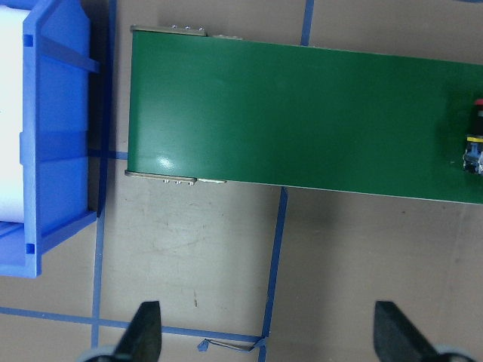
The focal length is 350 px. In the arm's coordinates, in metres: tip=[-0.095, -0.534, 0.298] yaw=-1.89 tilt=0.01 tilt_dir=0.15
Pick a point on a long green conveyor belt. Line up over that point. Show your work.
Long green conveyor belt: pixel (225, 108)
Going straight down, the gripper lands at: (255, 201)
Error right in the picture ≈ -0.034 m
Error up in the picture ≈ 0.114 m
Picture right, in the arm's axes = (cos(yaw), sin(yaw)) = (cos(-1.89), sin(-1.89)) = (-0.314, -0.949)
Picture up, in the arm's axes = (-sin(yaw), cos(yaw)) = (0.949, -0.314)
Move = error right × picture right + error up × picture up = -0.034 × (-0.314, -0.949) + 0.114 × (0.949, -0.314) = (0.119, -0.004) m
Target = tip + move = (-0.095, -0.534) + (0.119, -0.004) = (0.024, -0.538) m
Length of the move = √(0.119² + (-0.004)²) = 0.119 m
Lined up to begin with (within 0.02 m)? 0.119 ≥ 0.02, so no
